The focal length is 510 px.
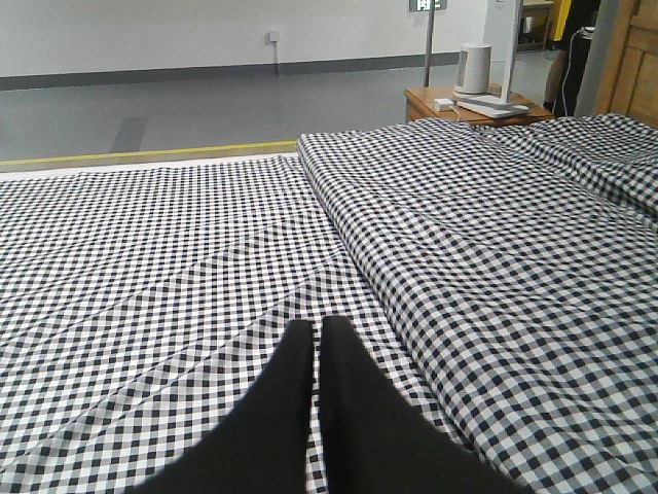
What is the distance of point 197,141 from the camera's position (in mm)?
3231

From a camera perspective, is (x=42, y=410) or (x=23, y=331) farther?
(x=23, y=331)

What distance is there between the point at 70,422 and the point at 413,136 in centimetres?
101.1

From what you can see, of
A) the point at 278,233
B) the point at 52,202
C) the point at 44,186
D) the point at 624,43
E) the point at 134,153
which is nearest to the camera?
the point at 278,233

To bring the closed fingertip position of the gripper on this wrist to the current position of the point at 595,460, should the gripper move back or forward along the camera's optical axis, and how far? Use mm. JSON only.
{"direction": "forward", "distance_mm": 365}

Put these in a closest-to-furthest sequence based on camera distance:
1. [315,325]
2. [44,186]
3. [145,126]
[315,325] → [44,186] → [145,126]

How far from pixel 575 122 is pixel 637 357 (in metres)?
1.11

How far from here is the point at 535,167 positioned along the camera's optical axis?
3.658 ft

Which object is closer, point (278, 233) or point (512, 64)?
point (278, 233)

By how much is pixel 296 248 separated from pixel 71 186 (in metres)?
0.68

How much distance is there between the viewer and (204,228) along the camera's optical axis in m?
1.09

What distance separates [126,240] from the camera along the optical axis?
41.67 inches

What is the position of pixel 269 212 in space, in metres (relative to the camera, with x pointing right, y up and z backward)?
(-0.113, 0.026, -1.155)

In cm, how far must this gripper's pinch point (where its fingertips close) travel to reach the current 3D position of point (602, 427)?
52.3

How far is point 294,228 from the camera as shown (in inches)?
42.52

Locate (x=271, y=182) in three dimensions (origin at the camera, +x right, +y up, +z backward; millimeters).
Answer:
(-123, 107, -1313)

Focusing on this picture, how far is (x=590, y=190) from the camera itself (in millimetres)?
1129

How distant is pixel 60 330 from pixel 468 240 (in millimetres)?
673

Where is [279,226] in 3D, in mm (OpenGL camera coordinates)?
(-87, -6, -1089)

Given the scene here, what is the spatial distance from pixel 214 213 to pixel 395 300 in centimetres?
53.9

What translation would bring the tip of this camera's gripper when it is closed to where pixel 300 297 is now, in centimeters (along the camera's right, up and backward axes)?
(-3.2, -9.5, -73.9)

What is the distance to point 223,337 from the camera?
78.3 cm

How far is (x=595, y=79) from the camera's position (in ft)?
6.12

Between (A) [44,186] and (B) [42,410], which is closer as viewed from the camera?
(B) [42,410]

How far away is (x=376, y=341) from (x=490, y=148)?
65.9 centimetres

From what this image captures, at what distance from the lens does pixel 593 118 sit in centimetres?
156.0

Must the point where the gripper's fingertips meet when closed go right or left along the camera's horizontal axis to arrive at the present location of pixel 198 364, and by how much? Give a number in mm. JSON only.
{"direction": "left", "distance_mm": 171}
